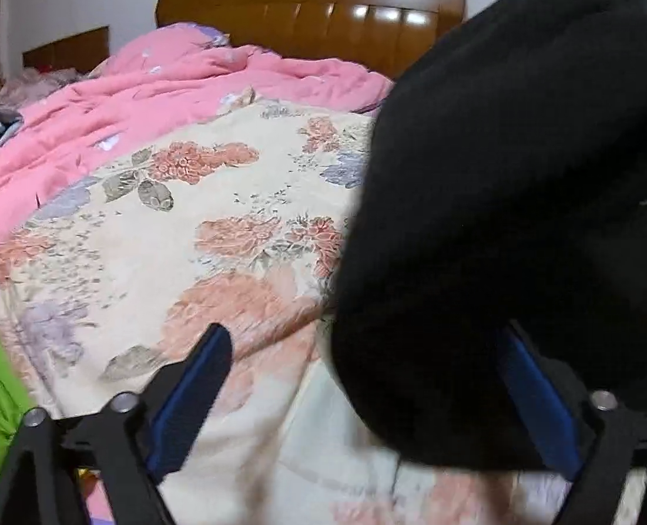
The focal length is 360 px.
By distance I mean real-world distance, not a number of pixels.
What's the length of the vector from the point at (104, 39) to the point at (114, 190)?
264.4cm

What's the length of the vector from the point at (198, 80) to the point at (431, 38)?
107.1cm

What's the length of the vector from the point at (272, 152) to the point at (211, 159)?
9.1cm

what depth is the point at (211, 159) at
39.6cm or so.

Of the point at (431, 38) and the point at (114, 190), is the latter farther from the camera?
nope

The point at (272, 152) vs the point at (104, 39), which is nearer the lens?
The point at (272, 152) is closer to the camera.

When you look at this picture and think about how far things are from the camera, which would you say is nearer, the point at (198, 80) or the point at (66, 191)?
Pretty sure it's the point at (66, 191).

